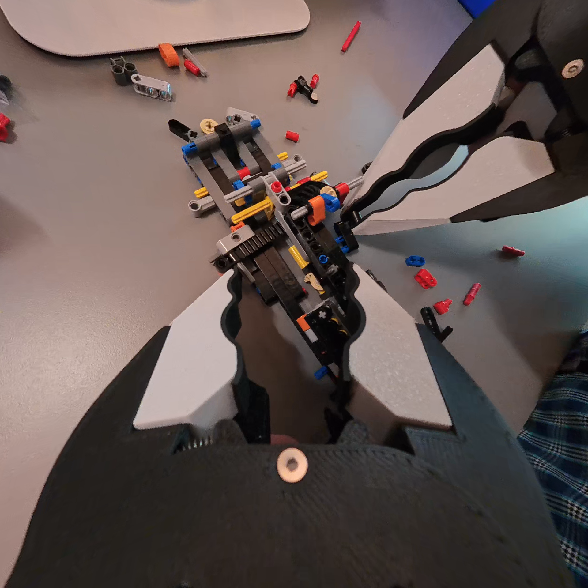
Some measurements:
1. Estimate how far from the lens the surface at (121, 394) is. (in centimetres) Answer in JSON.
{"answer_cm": 7}
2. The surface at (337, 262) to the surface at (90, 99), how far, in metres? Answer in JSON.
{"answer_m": 0.19}
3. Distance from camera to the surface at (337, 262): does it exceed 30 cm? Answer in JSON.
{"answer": false}
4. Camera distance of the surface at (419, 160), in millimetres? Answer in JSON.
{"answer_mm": 144}
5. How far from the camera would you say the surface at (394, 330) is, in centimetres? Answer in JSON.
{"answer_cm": 9}
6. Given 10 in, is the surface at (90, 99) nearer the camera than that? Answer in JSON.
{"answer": true}
